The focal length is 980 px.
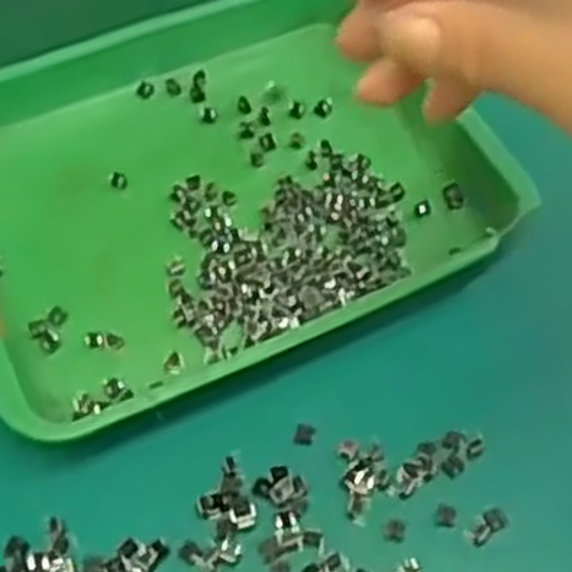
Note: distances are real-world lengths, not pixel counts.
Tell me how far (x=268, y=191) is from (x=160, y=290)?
2.43 inches

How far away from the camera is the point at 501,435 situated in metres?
0.343

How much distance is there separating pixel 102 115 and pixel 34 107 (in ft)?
0.095

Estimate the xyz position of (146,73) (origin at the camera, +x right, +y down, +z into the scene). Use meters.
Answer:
(-0.061, -0.093, 0.436)

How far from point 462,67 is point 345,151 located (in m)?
0.154

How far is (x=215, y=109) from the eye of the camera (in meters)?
0.424

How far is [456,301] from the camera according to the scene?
1.192ft

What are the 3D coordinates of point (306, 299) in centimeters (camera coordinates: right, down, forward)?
(0.8, 0.5, 37.2)

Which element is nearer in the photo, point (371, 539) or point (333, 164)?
point (371, 539)

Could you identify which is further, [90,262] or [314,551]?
[90,262]

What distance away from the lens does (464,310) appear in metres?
0.362

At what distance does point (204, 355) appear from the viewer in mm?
361

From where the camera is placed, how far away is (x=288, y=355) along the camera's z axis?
0.355 metres

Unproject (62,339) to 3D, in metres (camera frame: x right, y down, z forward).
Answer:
(-0.083, 0.020, 0.364)

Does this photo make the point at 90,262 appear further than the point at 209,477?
Yes

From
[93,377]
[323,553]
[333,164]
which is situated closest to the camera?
[323,553]

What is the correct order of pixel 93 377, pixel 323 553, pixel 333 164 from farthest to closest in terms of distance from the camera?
pixel 333 164 → pixel 93 377 → pixel 323 553

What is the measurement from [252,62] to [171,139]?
0.053 m

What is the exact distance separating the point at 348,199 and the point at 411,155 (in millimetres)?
36

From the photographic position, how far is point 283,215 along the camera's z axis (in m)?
0.392

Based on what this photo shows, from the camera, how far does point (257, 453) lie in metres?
0.340

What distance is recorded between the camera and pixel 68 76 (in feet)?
1.420

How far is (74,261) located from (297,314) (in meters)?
0.091
